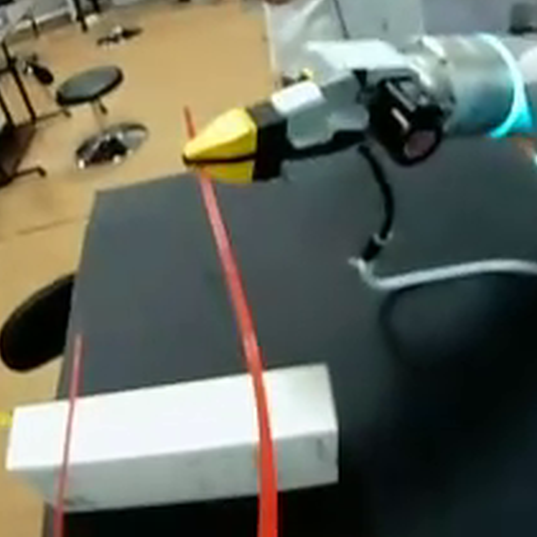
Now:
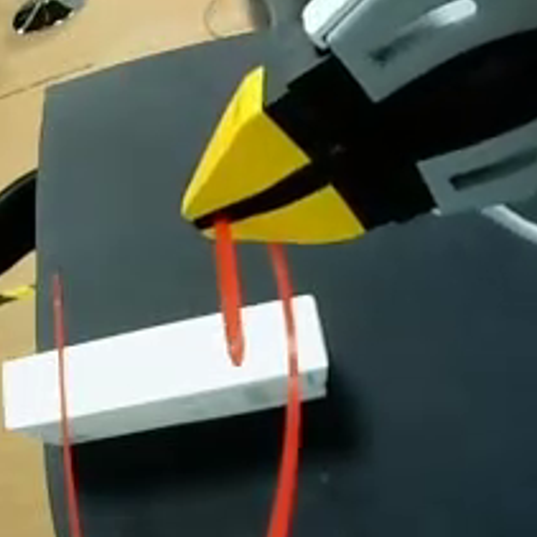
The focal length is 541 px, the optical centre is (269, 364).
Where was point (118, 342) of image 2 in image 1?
[131, 397]
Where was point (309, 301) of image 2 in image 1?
[321, 371]
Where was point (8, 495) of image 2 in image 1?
out of view
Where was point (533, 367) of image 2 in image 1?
out of view
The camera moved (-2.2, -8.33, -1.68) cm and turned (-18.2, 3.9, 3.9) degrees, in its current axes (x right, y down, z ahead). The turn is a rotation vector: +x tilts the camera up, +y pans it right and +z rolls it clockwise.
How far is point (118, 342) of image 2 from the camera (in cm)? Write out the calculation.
Same point in image 1: (131, 397)
Lens distortion: small
Without the rotation = (131, 397) rotated by (18.2, -3.9, -3.9) degrees = (83, 232)
Parallax in y = 232 - 342 = -110 px
Pixels from centre = 232 - 364 = -132 px
Depth = (focal length * move down - pixels from centre * move ahead) / parallax = (541 * (-8.33) - (-132) * (-1.68)) / (-110) = (-4506.53 - 221.76) / (-110) = -4728.29 / (-110) = 43.0 cm
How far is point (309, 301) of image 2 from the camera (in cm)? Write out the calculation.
Same point in image 1: (321, 371)
Lens distortion: small
Without the rotation = (321, 371) rotated by (18.2, -3.9, -3.9) degrees = (280, 192)
Parallax in y = 192 - 301 = -109 px
Pixels from centre = 192 - 364 = -172 px
Depth = (focal length * move down - pixels from centre * move ahead) / parallax = (541 * (-8.33) - (-172) * (-1.68)) / (-109) = (-4506.53 - 288.96) / (-109) = -4795.49 / (-109) = 44.0 cm
